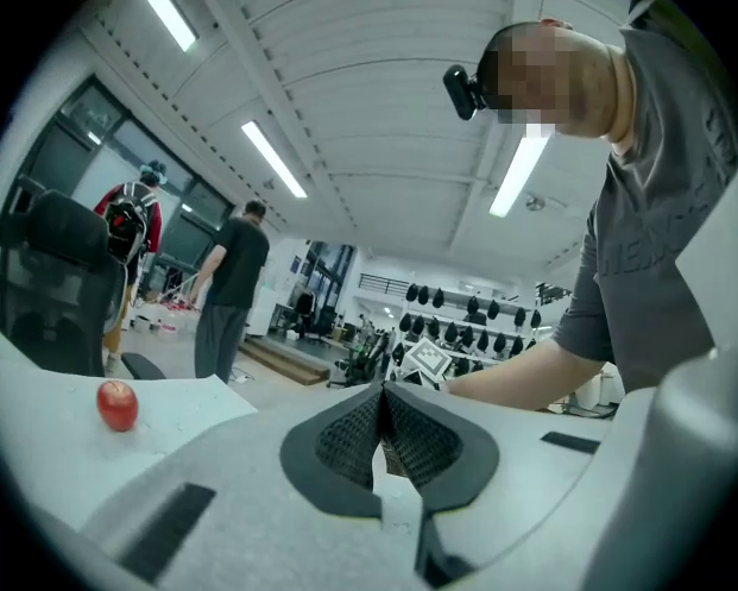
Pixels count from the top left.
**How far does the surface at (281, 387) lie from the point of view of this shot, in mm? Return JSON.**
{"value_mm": 2113}

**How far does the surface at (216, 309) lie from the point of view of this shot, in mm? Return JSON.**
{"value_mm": 1094}

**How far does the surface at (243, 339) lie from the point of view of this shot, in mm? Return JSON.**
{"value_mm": 3149}

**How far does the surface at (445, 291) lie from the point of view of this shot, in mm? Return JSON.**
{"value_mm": 2434}

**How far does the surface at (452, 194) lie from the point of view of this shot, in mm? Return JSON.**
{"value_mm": 2005}

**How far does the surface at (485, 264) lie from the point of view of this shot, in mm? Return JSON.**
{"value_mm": 2968}

